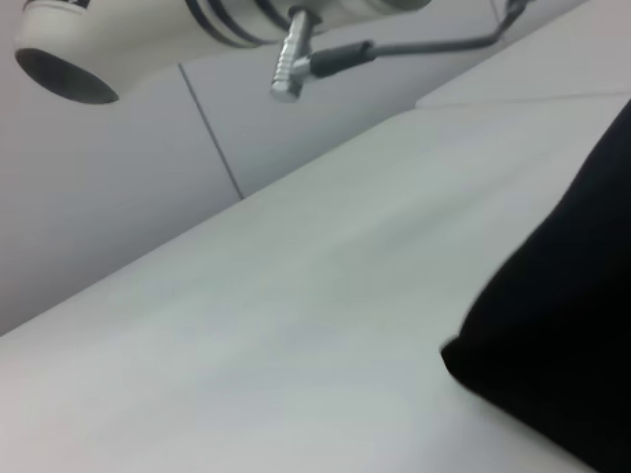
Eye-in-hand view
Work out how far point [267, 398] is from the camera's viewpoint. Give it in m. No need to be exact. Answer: approximately 0.45 m
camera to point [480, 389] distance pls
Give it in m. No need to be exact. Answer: approximately 0.38 m
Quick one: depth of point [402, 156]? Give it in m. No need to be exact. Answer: approximately 0.80 m
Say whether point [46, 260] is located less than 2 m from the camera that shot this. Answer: yes
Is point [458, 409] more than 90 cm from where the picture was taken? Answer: no
